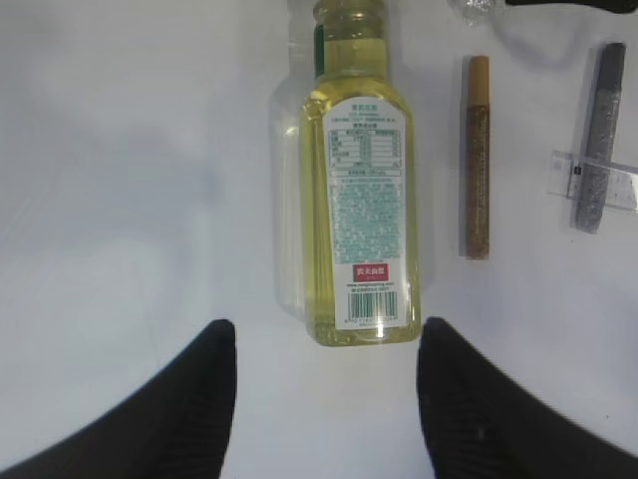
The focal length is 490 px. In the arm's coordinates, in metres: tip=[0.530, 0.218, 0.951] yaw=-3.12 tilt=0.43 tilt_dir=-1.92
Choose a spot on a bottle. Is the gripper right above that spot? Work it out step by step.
Bottle: at (360, 190)
Spot straight below the gripper: (276, 284)
Gap right in the picture ~ 0.037 m
Gap up in the picture ~ 0.052 m
Picture right, in the arm's axes = (cos(yaw), sin(yaw)) = (cos(-3.12), sin(-3.12)) = (-1.000, -0.022)
Picture up, in the arm's axes = (-sin(yaw), cos(yaw)) = (0.022, -1.000)
Move = gap right * picture right + gap up * picture up = 0.037 * (-1.000, -0.022) + 0.052 * (0.022, -1.000) = (-0.036, -0.053) m
New position = tip + move = (0.530, 0.218) + (-0.036, -0.053) = (0.494, 0.165) m
Distance to move = sqrt((-0.036)**2 + (-0.053)**2) = 0.064 m
Lined up (within 0.02 m)? 0.064 >= 0.02, so no
